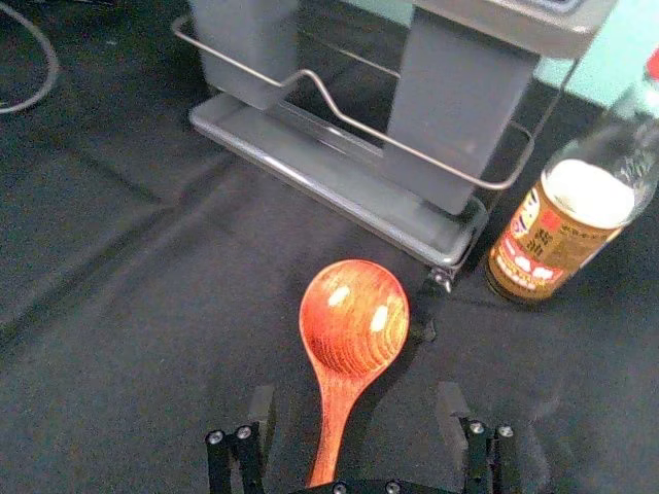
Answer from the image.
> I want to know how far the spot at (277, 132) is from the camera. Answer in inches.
Its depth is about 12.8 inches.
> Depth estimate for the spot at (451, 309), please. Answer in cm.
I'd say 25.9 centimetres.
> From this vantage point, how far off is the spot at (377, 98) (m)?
I'd say 0.371 metres.
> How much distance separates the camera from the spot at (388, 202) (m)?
I'd say 0.294 metres.
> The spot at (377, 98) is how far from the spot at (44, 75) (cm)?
The distance is about 29.4 centimetres.
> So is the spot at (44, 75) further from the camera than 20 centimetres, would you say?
Yes
